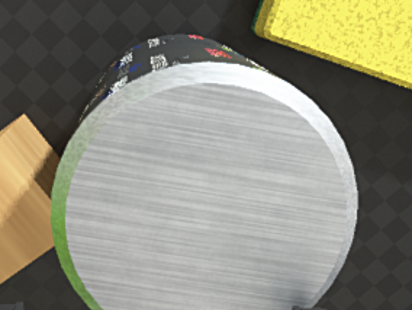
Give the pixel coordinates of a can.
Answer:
(200, 198)

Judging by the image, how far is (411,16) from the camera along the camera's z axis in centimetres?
21.1

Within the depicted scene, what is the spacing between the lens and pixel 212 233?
13.5 centimetres

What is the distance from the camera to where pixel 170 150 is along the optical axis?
0.422ft

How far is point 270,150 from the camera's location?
0.13 meters

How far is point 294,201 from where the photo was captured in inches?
5.32
